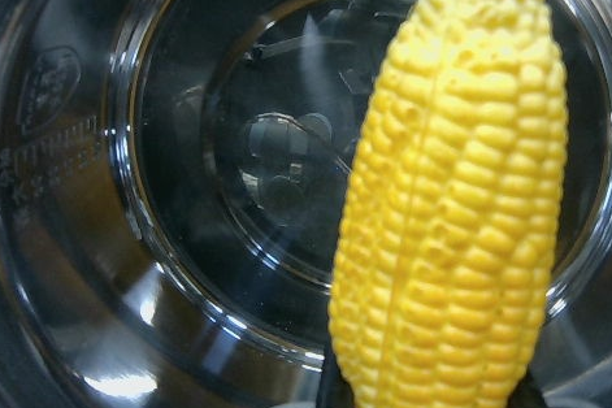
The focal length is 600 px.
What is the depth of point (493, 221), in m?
0.10
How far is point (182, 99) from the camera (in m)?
0.24
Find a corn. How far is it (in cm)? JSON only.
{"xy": [443, 260], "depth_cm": 10.6}
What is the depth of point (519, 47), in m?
0.10
